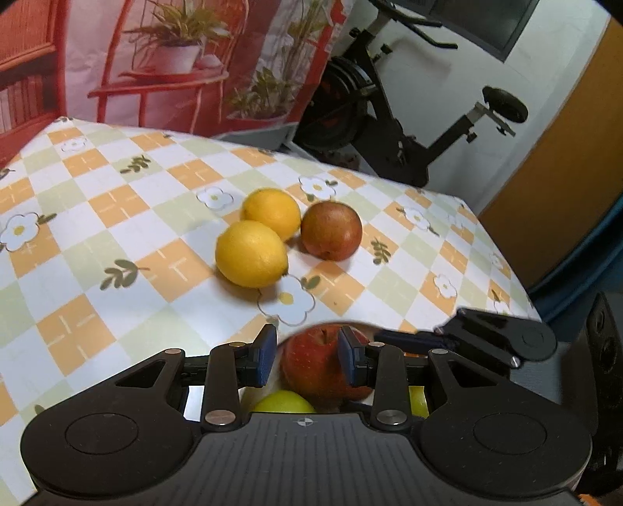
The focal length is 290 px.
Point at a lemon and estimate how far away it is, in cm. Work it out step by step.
Location: (252, 255)
Edges: (227, 228), (274, 282)
Size in pixels = sqrt((274 - 227)**2 + (282 - 228)**2) = 72 px
Real size ~ 6.0 cm
Distance = focal length * real size / size in pixels = 290 * 6.0 / 72 = 24.2 cm
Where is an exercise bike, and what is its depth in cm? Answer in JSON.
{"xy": [336, 120], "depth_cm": 126.4}
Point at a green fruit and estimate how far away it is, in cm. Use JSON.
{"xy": [282, 401], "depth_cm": 16.1}
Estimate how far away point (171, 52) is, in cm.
55.6
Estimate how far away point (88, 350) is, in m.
0.169
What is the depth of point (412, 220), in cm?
45.7
